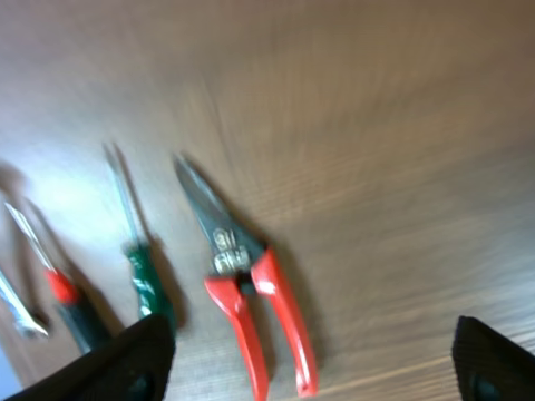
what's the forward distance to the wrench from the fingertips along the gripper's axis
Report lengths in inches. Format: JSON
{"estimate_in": 4.8}
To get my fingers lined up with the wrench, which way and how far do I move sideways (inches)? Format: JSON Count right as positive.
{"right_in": -8.0}
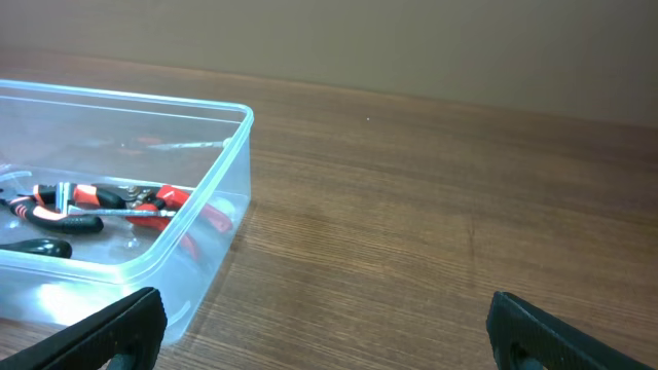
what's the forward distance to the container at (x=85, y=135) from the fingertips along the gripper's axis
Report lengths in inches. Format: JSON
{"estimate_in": 10.0}
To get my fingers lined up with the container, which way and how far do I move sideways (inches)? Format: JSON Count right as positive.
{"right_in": -9.7}
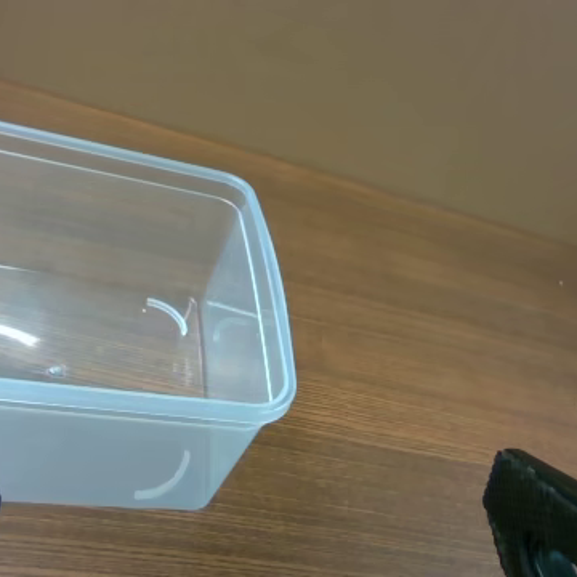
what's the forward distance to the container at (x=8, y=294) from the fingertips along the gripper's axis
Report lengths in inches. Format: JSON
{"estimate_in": 8.9}
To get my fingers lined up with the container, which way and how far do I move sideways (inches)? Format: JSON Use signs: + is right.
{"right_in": -6.0}
